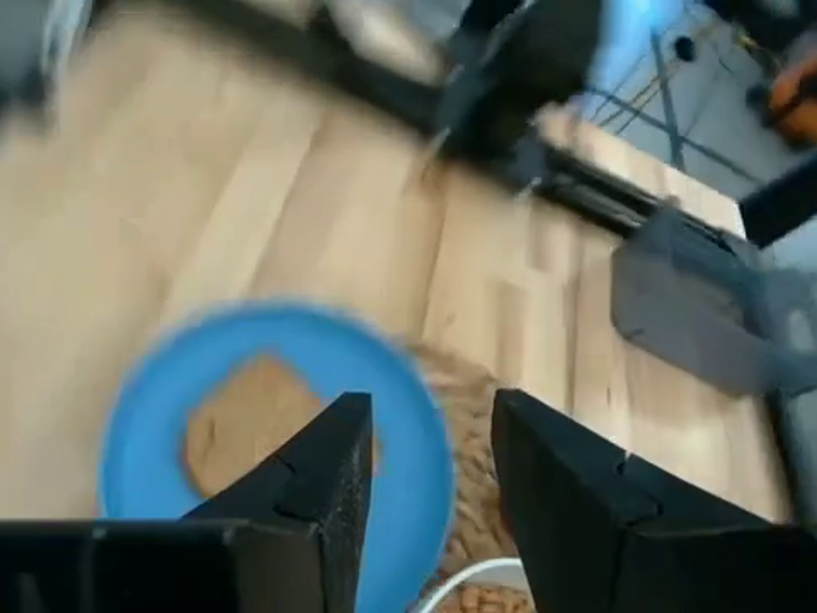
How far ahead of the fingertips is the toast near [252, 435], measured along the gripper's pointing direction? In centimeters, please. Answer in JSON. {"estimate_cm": 17}
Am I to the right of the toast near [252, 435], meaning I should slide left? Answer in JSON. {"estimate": true}
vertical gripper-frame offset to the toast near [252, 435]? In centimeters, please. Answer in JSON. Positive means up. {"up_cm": -12}
